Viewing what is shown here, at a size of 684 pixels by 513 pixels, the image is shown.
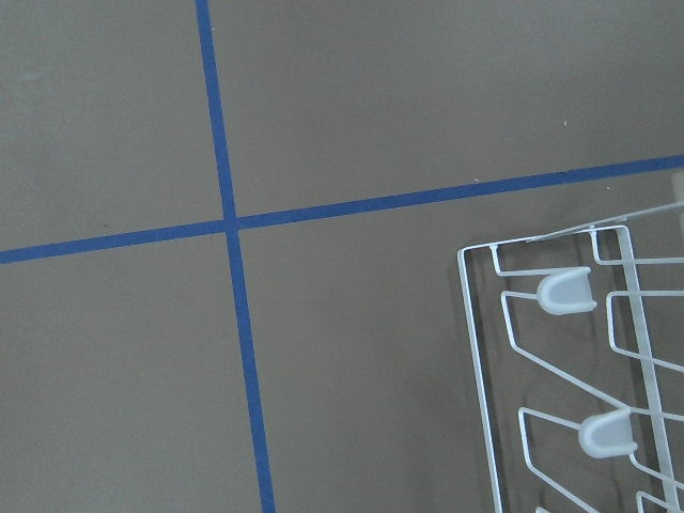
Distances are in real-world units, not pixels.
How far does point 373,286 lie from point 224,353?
0.129 metres

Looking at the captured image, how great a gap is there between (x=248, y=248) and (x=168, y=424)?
0.498 feet

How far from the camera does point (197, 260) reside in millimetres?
397

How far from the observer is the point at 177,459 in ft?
1.272

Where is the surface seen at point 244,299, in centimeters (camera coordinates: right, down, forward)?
(-7.8, 3.3, 39.6)

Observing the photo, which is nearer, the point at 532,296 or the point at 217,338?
the point at 532,296

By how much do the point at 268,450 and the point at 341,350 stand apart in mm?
96

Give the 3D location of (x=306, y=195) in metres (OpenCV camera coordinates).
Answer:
(-0.029, -0.051, 0.400)

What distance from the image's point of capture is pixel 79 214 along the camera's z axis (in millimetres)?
399

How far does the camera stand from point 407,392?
1.281 feet

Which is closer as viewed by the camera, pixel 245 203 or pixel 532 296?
pixel 532 296

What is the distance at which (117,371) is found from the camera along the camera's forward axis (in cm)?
39.2

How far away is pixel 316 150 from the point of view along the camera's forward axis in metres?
0.403

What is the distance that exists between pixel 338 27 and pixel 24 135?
27.2cm

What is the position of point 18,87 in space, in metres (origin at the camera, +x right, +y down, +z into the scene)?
(-0.266, -0.141, 0.406)

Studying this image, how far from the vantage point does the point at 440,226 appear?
15.71 inches

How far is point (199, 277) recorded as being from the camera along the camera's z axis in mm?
396

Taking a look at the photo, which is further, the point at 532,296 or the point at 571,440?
the point at 571,440

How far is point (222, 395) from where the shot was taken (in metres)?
0.390

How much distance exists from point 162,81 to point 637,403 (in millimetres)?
459

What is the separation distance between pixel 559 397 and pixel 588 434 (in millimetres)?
171
